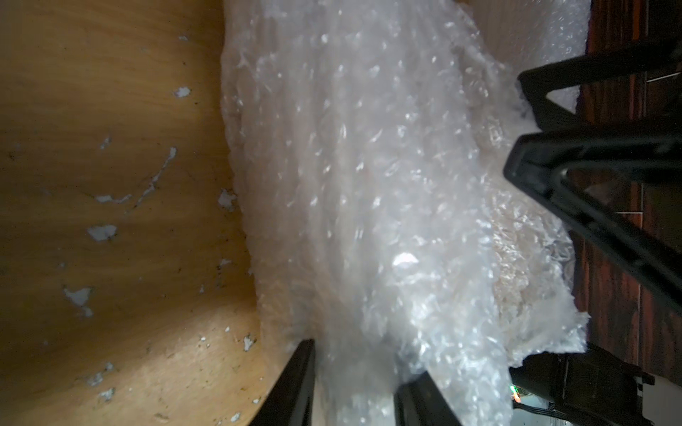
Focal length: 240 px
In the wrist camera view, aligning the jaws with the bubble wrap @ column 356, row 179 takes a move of 3 millimeters right and 65 millimeters up.
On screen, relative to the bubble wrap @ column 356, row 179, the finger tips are lower.
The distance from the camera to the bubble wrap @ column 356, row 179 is 68 millimeters.
